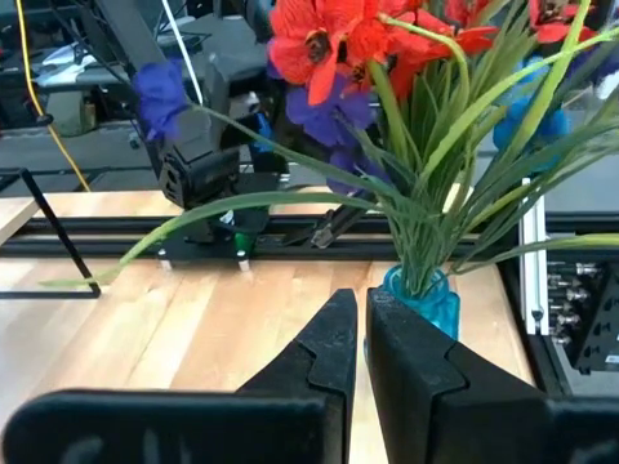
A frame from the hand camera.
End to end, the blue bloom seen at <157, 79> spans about 0.081 meters.
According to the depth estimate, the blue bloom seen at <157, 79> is 0.445 meters from the camera.
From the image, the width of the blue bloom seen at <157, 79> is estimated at 0.049 meters.
